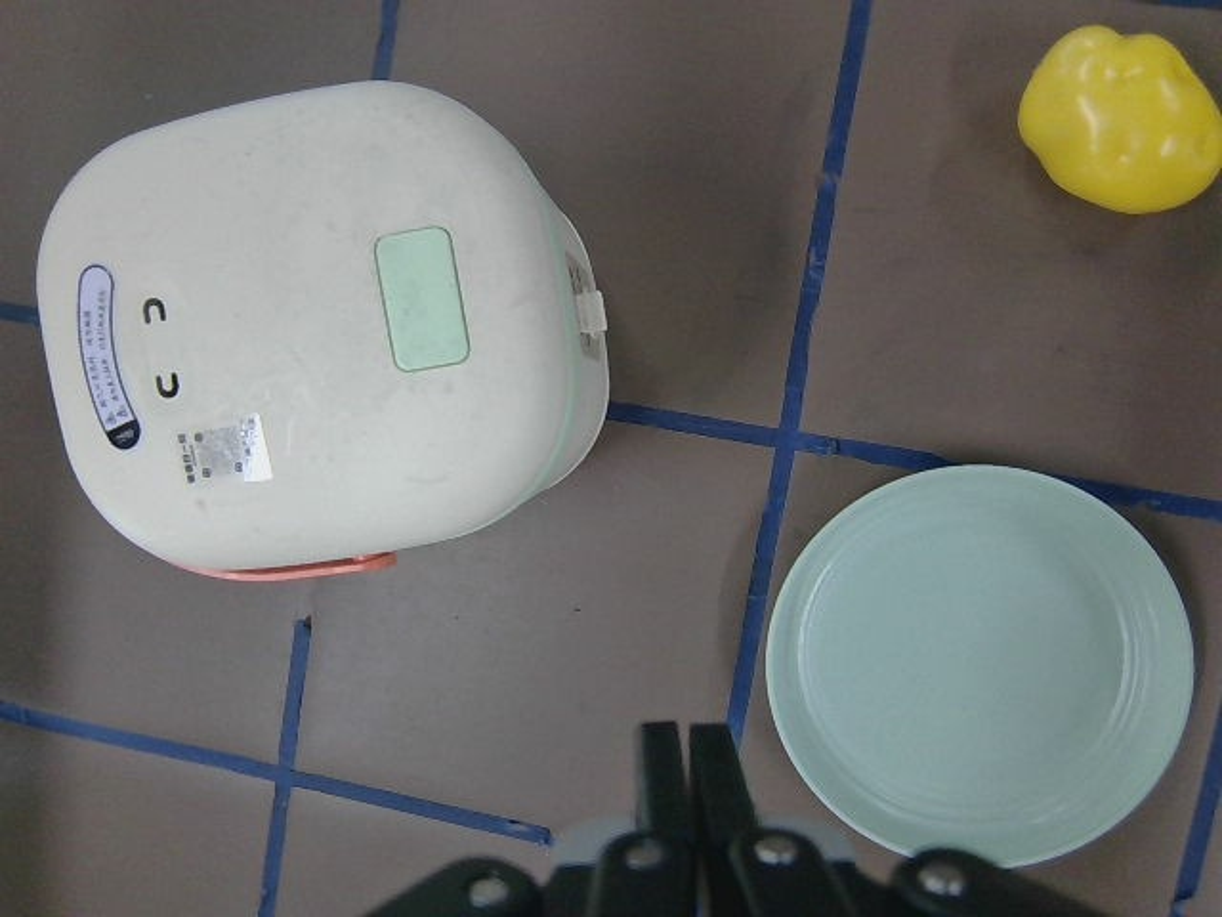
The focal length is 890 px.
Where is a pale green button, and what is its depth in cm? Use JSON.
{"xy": [417, 276], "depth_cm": 28.9}
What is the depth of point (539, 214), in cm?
30.2
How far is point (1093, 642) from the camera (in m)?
0.439
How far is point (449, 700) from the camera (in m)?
0.498
